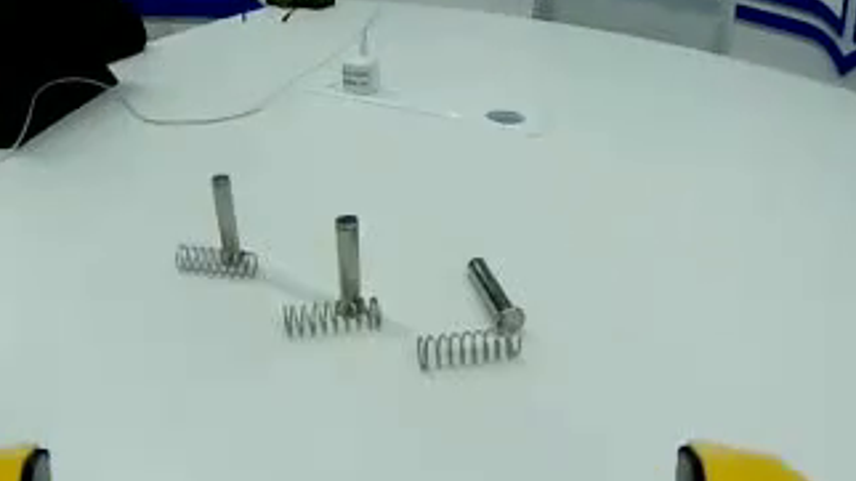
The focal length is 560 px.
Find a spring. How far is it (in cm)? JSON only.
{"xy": [471, 346], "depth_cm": 27.6}
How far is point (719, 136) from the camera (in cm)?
53.0
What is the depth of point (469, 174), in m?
0.452
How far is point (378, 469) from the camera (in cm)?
21.3
